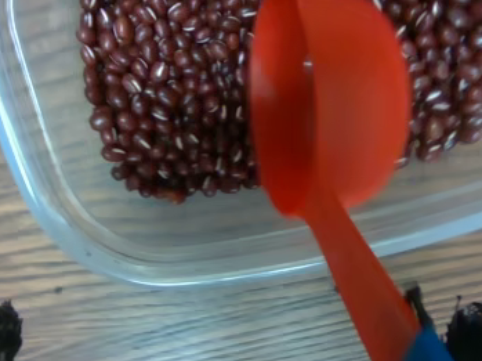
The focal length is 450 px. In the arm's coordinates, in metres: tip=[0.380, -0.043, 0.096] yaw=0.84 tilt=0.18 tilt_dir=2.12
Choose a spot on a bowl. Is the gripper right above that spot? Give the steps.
Bowl: pixel (213, 239)
Where the gripper would land: (229, 269)
Offset right in the image ≈ -0.005 m
Offset up in the image ≈ -0.025 m, after correcting for the viewing angle (in raw pixels, the point is above the landing spot)
Image right, in the arm's axes = (cos(yaw), sin(yaw)) = (cos(0.84), sin(0.84)) = (0.667, 0.745)
Image up, in the arm's axes = (-sin(yaw), cos(yaw)) = (-0.745, 0.667)
Move = offset right × image right + offset up × image up = -0.005 × (0.667, 0.745) + (-0.025) × (-0.745, 0.667) = (0.015, -0.020) m
Goal = tip + move = (0.380, -0.043) + (0.015, -0.020) = (0.395, -0.063) m
Length of the move = √(0.015² + (-0.020)²) = 0.025 m
Lined up (within 0.02 m)? 0.025 ≥ 0.02, so no
